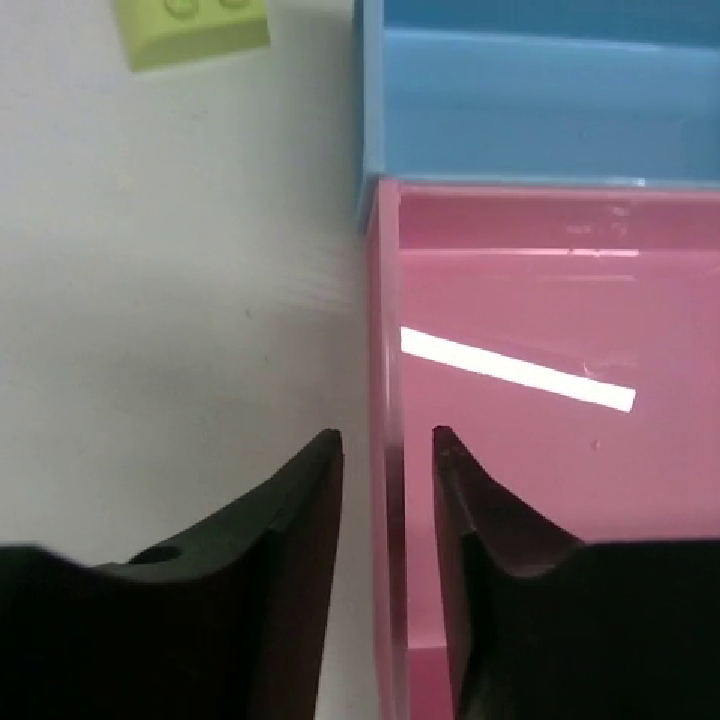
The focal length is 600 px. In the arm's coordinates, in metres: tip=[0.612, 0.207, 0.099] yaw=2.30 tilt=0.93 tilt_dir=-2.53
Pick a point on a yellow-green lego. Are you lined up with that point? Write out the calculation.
Yellow-green lego: at (162, 30)
Where the gripper would land if lowered vertically: (387, 440)
Offset right in the picture ≈ -0.065 m
Offset up in the picture ≈ 0.127 m
Picture right, in the arm's axes = (cos(yaw), sin(yaw)) = (cos(2.30), sin(2.30)) = (-0.666, 0.746)
Picture up, in the arm's axes = (-sin(yaw), cos(yaw)) = (-0.746, -0.666)
Move = offset right · picture right + offset up · picture up = -0.065 · (-0.666, 0.746) + 0.127 · (-0.746, -0.666) = (-0.051, -0.133) m
New position = tip + move = (0.612, 0.207) + (-0.051, -0.133) = (0.561, 0.074) m
Distance to move = √((-0.051)² + (-0.133)²) = 0.142 m
Lined up (within 0.02 m)? 0.142 ≥ 0.02, so no
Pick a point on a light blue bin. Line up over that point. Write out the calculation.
Light blue bin: at (656, 93)
Where the gripper would land if lowered vertically: (387, 440)
Offset right in the picture ≈ 0.111 m
Offset up in the picture ≈ 0.125 m
Picture right, in the arm's axes = (cos(yaw), sin(yaw)) = (cos(2.30), sin(2.30)) = (-0.666, 0.746)
Picture up, in the arm's axes = (-sin(yaw), cos(yaw)) = (-0.746, -0.666)
Move = offset right · picture right + offset up · picture up = 0.111 · (-0.666, 0.746) + 0.125 · (-0.746, -0.666) = (-0.167, 0.000) m
New position = tip + move = (0.612, 0.207) + (-0.167, 0.000) = (0.445, 0.207) m
Distance to move = √((-0.167)² + 0.000²) = 0.167 m
Lined up already (within 0.02 m)? 0.167 ≥ 0.02, so no
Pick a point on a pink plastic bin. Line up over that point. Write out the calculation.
Pink plastic bin: at (656, 360)
Where the gripper would land if lowered vertically: (387, 440)
Offset right in the picture ≈ 0.110 m
Offset up in the picture ≈ 0.024 m
Picture right, in the arm's axes = (cos(yaw), sin(yaw)) = (cos(2.30), sin(2.30)) = (-0.666, 0.746)
Picture up, in the arm's axes = (-sin(yaw), cos(yaw)) = (-0.746, -0.666)
Move = offset right · picture right + offset up · picture up = 0.110 · (-0.666, 0.746) + 0.024 · (-0.746, -0.666) = (-0.091, 0.066) m
New position = tip + move = (0.612, 0.207) + (-0.091, 0.066) = (0.521, 0.273) m
Distance to move = √((-0.091)² + 0.066²) = 0.112 m
Lined up already (within 0.02 m)? 0.112 ≥ 0.02, so no
